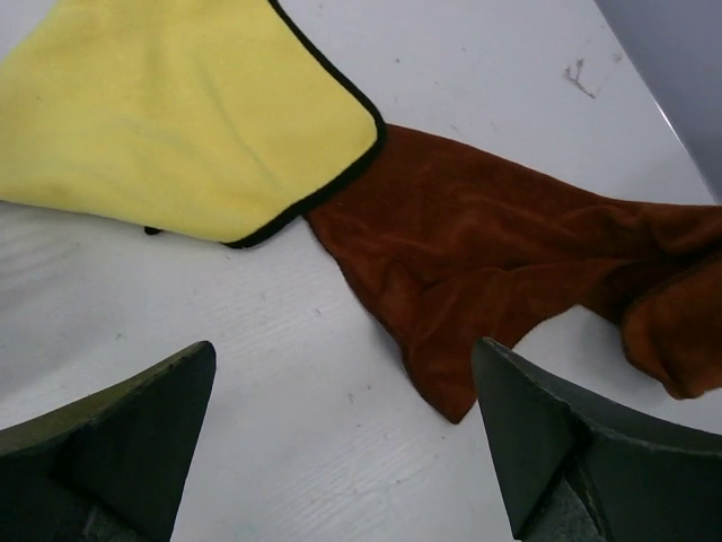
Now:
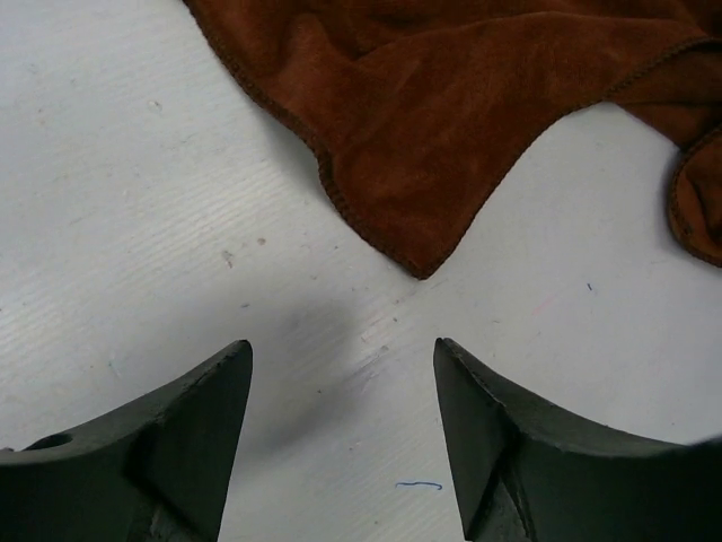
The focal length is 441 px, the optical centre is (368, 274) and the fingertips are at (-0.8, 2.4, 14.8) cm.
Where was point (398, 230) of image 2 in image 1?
[442, 393]
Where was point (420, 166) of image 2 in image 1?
[457, 355]
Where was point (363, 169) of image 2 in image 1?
[425, 355]
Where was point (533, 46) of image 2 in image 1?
[519, 285]
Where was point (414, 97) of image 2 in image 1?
[454, 314]
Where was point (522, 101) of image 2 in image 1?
[517, 313]
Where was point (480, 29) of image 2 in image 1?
[489, 276]
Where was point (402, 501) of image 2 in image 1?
out of view
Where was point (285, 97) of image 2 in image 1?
[386, 313]
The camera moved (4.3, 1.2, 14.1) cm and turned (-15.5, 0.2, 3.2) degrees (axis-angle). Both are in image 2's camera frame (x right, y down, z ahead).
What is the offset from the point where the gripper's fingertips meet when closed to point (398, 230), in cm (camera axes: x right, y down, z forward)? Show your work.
In image 1: (442, 393)
Lens distortion: small
With the camera's turn undone = (442, 393) rotated by (15.5, -0.2, -3.2) degrees = (441, 267)
Disparity in x = 441 - 398 = 43 px
Pixels from centre = 441 - 368 = 73 px
Depth = (focal length * move right - pixels from centre * move ahead) / disparity = (441 * 4.3 - 73 * 14.1) / 43 = (1896.3 - 1029.3) / 43 = 867 / 43 = 20.2 cm
Right of the camera = (x - centre x) * depth / focal length = (398 - 368) * 20.2 / 441 = 1.4 cm
Down from the camera = (y - centre y) * depth / focal length = (230 - 274) * 20.2 / 441 = -2.0 cm
From the fingertips = (right, down, depth) - fingertips = (1.4, -2.0, 20.2) - (-0.8, 2.4, 14.8) = (2.2, -4.4, 5.4) cm
Would closing now pinch that exact spot? no
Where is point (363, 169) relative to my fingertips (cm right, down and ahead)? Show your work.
In image 1: (425, 355)
Lens distortion: small
With the camera's turn undone = (425, 355) rotated by (15.5, -0.2, -3.2) degrees = (424, 232)
Disparity in y = 232 - 169 = 63 px
Pixels from centre = 232 - 274 = -42 px
Depth = (focal length * move down - pixels from centre * move ahead) / disparity = (441 * 1.2 - (-42) * 14.1) / 63 = (529.2 - (-592.2)) / 63 = 1121.4 / 63 = 17.8 cm
Right of the camera = (x - centre x) * depth / focal length = (363 - 368) * 17.8 / 441 = -0.2 cm
Down from the camera = (y - centre y) * depth / focal length = (169 - 274) * 17.8 / 441 = -4.2 cm
From the fingertips = (right, down, depth) - fingertips = (-0.2, -4.2, 17.8) - (-0.8, 2.4, 14.8) = (0.6, -6.6, 3.0) cm
Would closing now pinch that exact spot? no
